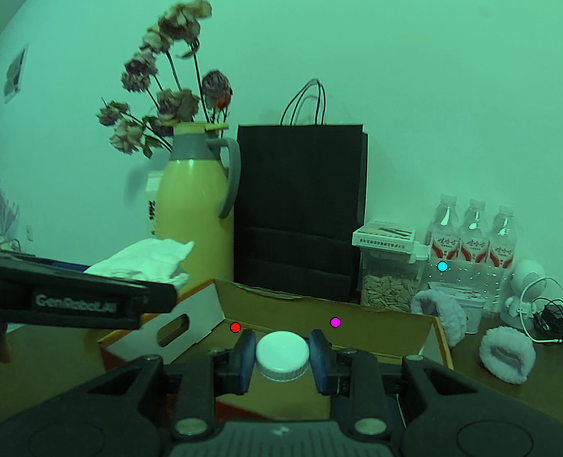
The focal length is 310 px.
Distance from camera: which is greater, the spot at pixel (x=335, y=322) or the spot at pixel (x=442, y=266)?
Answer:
spot at pixel (x=442, y=266)
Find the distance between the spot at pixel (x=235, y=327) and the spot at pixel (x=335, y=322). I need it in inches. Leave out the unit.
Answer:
5.9
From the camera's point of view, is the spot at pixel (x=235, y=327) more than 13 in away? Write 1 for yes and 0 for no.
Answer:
1
